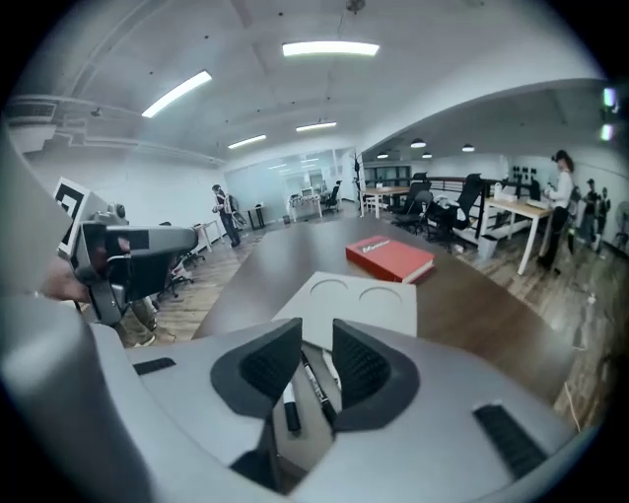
Estimate how far from the lens the surface at (182,305) is. Report lengths in meters. -> 1.67
Estimate how far from the lens the red box near (388,258) is. Report lengths in meters. -> 0.40
Estimate how far from the lens the surface at (190,163) is. Report lengths in meters. -> 3.49
Estimate how far from the lens the surface at (380,138) is. Report lengths in meters. -> 3.34
Estimate how far from the lens the surface at (318,175) is. Report lengths in meters. -> 5.15
Estimate how far from the lens the surface at (240,160) is. Report lengths in meters. -> 4.74
How far into the scene is the surface at (311,117), counting from the camera in meters? -> 3.88
What distance is the surface at (370,120) from the camera at in meters? -> 3.37
